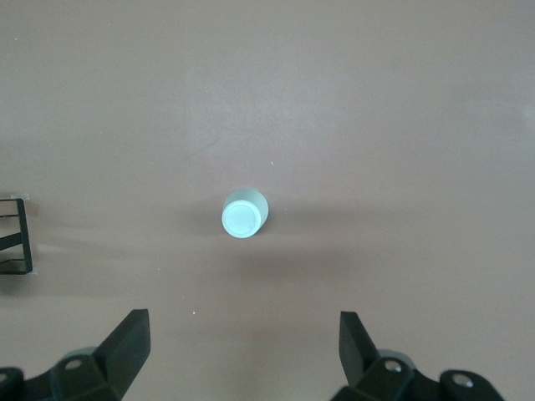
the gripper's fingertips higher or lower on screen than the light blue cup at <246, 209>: Lower.
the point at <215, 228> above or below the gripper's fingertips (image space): Above.
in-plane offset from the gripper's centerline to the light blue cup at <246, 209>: Left by 2.0 centimetres, up by 1.5 centimetres.
